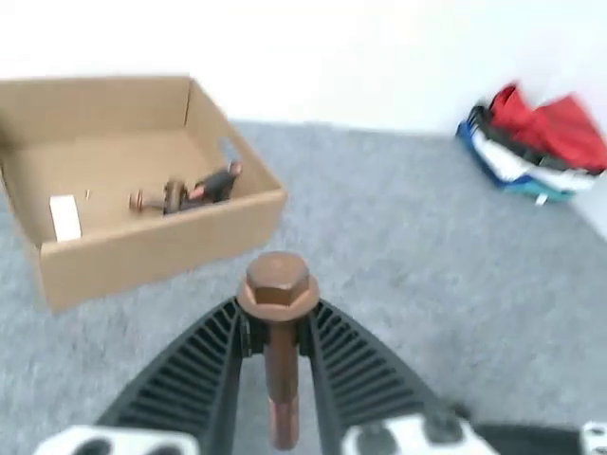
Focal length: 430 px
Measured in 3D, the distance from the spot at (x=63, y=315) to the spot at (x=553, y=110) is 0.736 meters.
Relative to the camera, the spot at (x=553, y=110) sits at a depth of 0.691 meters.
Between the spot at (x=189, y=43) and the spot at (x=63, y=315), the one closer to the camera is the spot at (x=63, y=315).
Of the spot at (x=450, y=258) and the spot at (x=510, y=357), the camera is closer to the spot at (x=510, y=357).
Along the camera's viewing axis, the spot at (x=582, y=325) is 0.488 meters out.
